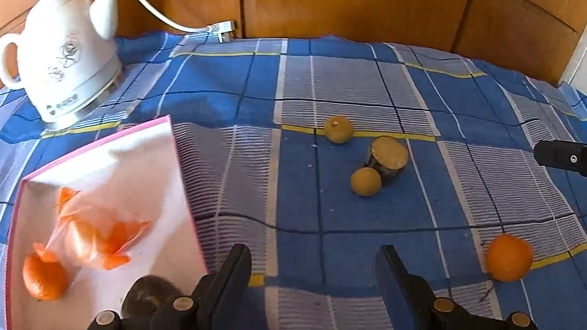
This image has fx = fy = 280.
The side of the image the orange at (508, 258) must move toward to reach the blue checked cloth at (247, 106) is the left.
The photo shows the orange at (508, 258), relative to the small yellow-brown round fruit at (365, 181), on the right.
Sliding the orange at (508, 258) over to the blue checked cloth at (247, 106) would move it in the image in this vertical direction: up.
The vertical direction in the picture that takes the small yellow-brown round fruit at (365, 181) to the blue checked cloth at (247, 106) is up.
toward the orange at (508, 258), the camera-relative depth direction for the blue checked cloth at (247, 106): closer
